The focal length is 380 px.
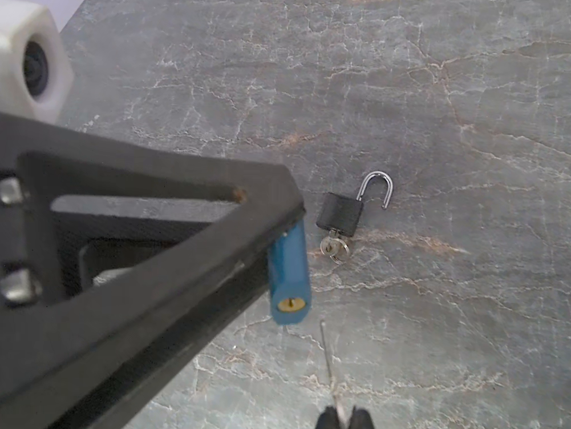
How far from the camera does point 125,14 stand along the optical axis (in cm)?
54.8

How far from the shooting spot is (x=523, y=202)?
0.882ft

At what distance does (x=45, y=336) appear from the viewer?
7.3 cm

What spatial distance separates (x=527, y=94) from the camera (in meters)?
0.297

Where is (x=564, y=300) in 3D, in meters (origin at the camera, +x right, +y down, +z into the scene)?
(0.190, 0.055, 0.237)

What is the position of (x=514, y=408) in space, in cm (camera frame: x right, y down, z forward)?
(14.8, 11.6, 22.8)

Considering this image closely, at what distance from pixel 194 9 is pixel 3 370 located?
1.669ft

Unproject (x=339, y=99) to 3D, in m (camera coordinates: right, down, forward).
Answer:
(0.055, -0.104, 0.368)

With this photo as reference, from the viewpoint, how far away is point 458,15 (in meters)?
0.352

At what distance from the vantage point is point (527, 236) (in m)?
0.259

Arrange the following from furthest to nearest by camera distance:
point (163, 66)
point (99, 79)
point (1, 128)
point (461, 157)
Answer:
point (99, 79) → point (163, 66) → point (461, 157) → point (1, 128)

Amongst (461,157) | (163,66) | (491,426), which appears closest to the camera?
(491,426)

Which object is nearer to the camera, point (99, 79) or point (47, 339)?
point (47, 339)

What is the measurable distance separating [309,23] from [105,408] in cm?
40.8

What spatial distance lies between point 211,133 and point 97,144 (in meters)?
0.316

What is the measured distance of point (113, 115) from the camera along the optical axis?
480mm

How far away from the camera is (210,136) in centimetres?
41.1

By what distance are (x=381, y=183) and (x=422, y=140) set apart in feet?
0.166

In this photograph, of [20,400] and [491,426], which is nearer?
[20,400]

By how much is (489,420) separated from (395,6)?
36.0cm

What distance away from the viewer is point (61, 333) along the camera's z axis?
75 mm

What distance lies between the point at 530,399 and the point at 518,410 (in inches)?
0.40

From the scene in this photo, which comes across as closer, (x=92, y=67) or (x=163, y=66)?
(x=163, y=66)
